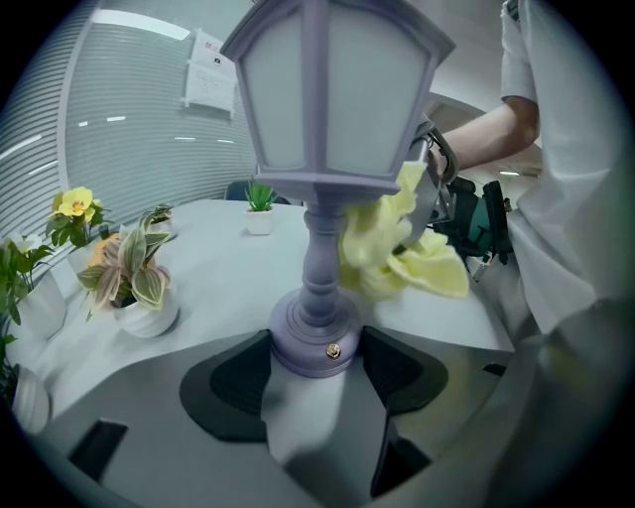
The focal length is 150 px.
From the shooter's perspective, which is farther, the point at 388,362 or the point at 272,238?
the point at 272,238

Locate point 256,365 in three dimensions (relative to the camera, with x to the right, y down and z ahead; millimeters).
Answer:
(-34, 60, 67)

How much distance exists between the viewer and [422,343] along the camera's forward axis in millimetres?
104

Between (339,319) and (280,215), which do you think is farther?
(280,215)

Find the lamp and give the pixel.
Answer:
(333, 98)

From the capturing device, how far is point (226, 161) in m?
0.740

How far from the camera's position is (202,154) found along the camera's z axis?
582 mm

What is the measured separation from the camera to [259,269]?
0.183m

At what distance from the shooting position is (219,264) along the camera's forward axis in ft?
0.606

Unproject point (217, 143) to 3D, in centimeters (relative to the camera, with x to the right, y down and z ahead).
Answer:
(-58.0, -64.3, 63.8)

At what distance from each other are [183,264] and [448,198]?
36.0cm

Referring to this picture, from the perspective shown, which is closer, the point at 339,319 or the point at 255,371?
the point at 255,371

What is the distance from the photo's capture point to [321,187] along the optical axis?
0.152ft

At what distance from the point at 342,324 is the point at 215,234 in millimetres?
300

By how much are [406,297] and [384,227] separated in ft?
0.432

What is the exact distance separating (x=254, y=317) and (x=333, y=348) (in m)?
0.076

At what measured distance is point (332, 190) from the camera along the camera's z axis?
4.9 cm

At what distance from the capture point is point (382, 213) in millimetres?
63
